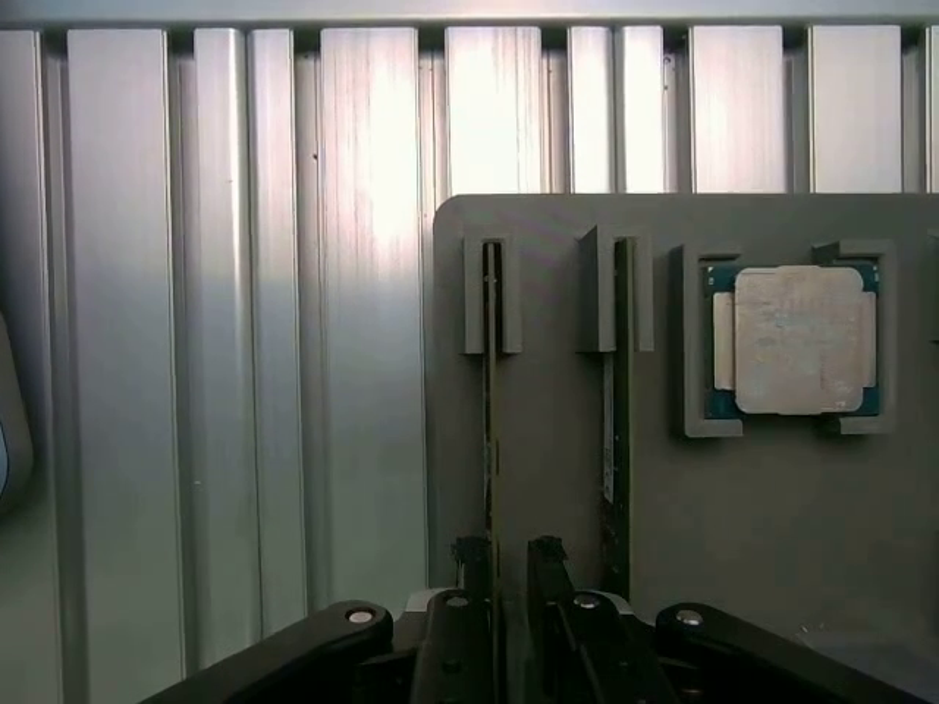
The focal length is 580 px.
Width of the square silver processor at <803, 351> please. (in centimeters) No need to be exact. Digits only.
4
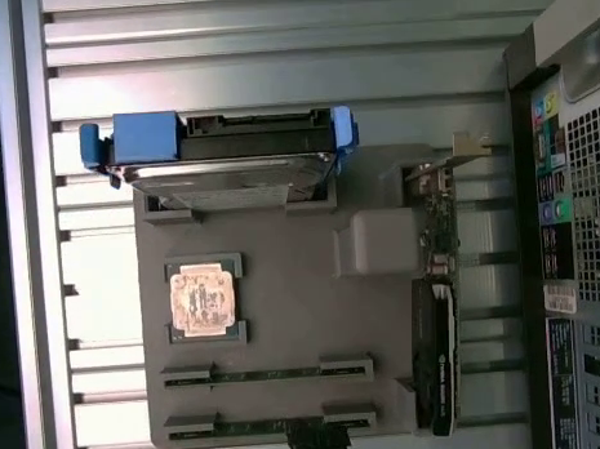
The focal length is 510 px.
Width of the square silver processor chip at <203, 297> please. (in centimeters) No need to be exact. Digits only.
4
